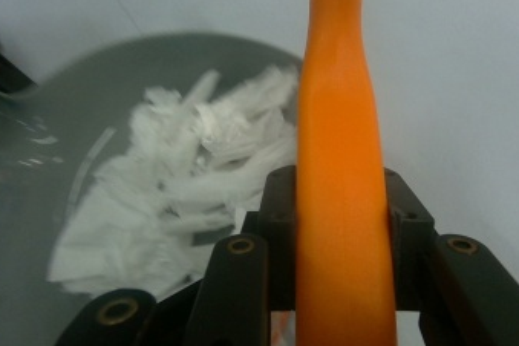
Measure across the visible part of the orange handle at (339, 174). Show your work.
True size ≈ 2.3 cm
Endpoints: (297, 175), (383, 173)
Size in the image = √((383 − 297)² + (175 − 173)²) = 86 px
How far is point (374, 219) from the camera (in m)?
0.082
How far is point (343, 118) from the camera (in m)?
0.096
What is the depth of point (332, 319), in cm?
7.2
